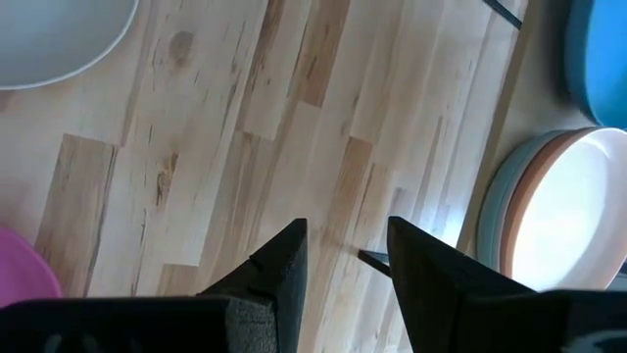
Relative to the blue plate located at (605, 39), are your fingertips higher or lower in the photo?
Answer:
In the photo, the fingertips appear lower than the blue plate located at (605, 39).
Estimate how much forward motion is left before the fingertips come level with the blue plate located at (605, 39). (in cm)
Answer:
Around 25.5 centimeters forward.
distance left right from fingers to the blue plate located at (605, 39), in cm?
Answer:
28.1 centimeters to the right.
